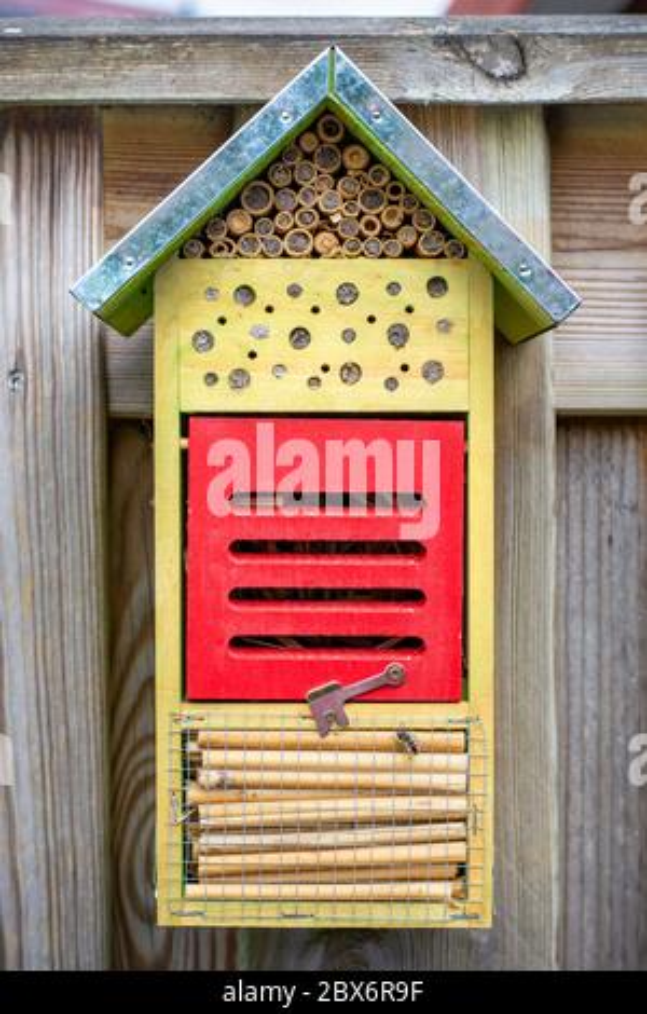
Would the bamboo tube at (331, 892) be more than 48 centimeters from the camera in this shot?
Yes
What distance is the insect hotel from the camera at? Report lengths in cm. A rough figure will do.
75 centimeters
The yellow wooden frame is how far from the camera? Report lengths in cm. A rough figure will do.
75 centimeters
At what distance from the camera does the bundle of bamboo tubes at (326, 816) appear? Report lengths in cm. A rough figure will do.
75 centimeters
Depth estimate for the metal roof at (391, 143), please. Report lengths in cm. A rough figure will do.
73 centimeters
